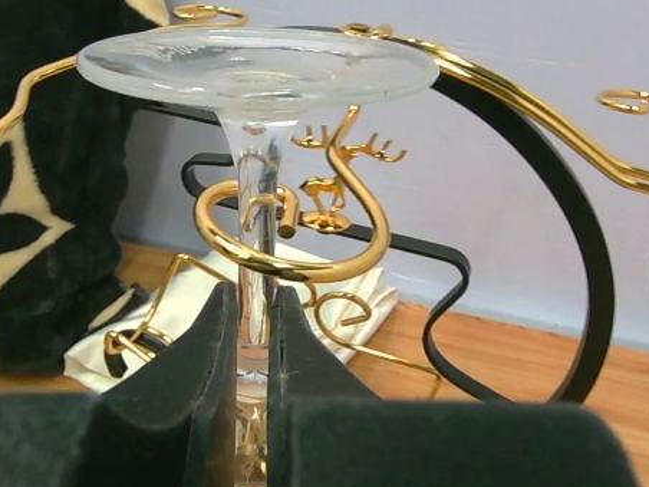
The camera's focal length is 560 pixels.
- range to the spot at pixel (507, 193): 53 cm
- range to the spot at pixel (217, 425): 7 cm
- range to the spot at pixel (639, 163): 49 cm
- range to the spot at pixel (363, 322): 48 cm
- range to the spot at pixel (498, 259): 56 cm
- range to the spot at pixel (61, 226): 41 cm
